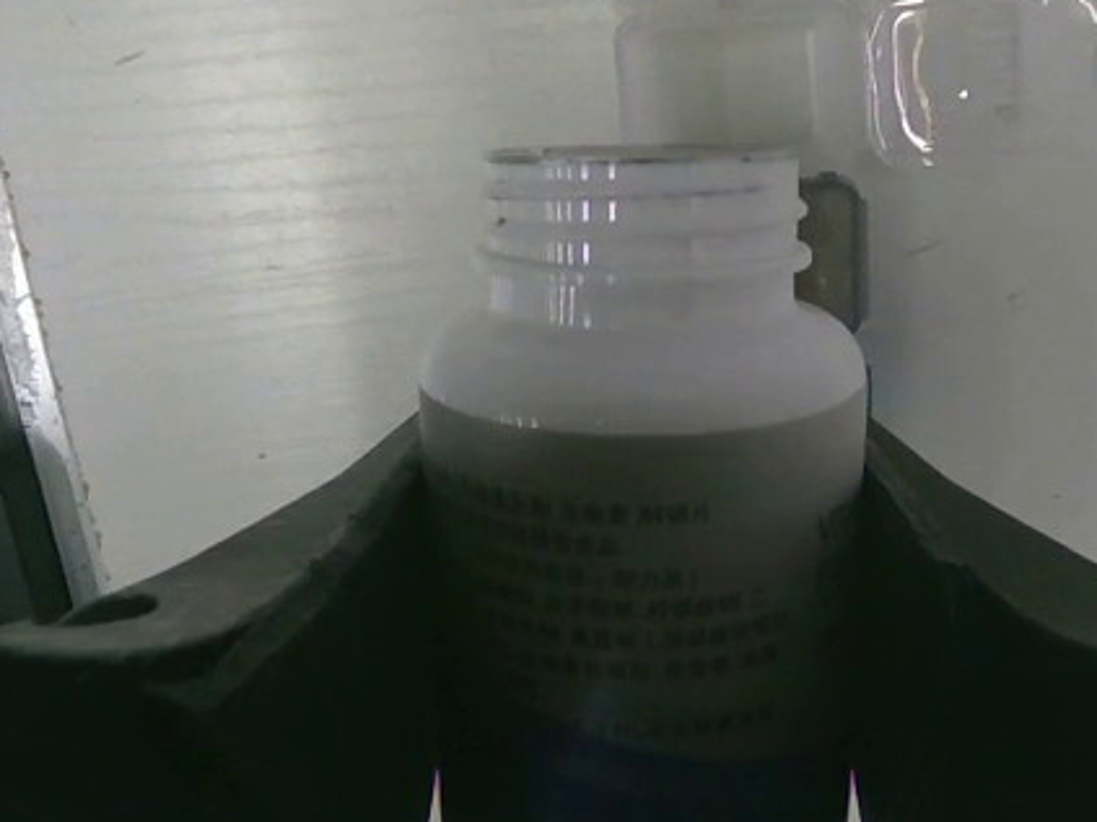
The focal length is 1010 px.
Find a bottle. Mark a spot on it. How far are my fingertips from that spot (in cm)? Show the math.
Where the fingertips would meet: at (647, 420), depth ~ 14.9 cm
Bottle: at (644, 423), depth ~ 9.3 cm
Ahead = object depth - fingertip depth = 9.3 - 14.9 = -5.6 cm
Right of the fingertips ~ 0.0 cm
Down from the fingertips ~ -0.6 cm
Distance = sqrt(ahead**2 + right**2 + down**2) = sqrt((-5.6)**2 + 0.0**2 + (-0.6)**2) = 5.6 cm
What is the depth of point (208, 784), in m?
0.061
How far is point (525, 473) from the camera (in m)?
0.095
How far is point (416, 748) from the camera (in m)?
0.108
